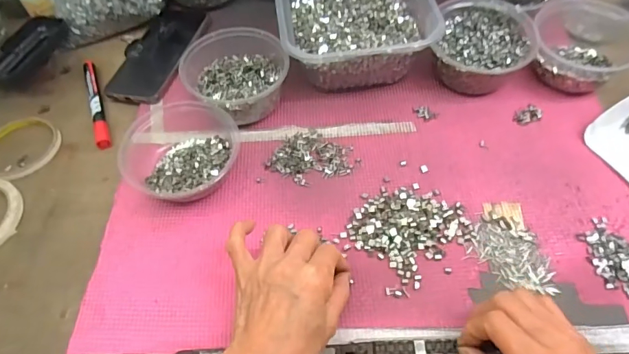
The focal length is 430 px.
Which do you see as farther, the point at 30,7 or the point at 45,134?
the point at 30,7

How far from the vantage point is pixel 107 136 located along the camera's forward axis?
0.494 metres

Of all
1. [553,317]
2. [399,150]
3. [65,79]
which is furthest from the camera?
[65,79]

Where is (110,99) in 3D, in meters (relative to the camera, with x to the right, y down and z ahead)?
(-0.249, -0.095, 0.530)

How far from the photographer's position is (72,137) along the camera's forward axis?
0.499m

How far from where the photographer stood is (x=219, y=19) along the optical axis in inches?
23.32

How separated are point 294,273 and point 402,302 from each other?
0.116m

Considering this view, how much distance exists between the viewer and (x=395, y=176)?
44.2 cm

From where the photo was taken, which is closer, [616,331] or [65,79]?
[616,331]

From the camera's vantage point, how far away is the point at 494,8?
50.9cm

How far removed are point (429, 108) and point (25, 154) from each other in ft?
1.515

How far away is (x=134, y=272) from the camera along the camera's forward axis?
1.302 ft

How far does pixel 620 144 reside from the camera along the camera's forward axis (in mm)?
451

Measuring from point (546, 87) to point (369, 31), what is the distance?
21.5 cm

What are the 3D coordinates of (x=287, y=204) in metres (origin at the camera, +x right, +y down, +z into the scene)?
(-0.027, 0.027, 0.433)

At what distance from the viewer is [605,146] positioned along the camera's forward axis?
45.0 centimetres

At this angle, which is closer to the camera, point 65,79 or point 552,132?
point 552,132

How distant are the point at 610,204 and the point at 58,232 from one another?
54.4cm

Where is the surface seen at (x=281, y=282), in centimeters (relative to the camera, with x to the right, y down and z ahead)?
(-2.4, 7.5, 30.9)

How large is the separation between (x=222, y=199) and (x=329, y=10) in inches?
10.64

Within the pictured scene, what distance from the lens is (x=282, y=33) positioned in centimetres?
46.5

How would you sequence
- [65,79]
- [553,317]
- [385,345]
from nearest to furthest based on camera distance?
[553,317]
[385,345]
[65,79]

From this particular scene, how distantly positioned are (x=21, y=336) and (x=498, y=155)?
1.580 feet
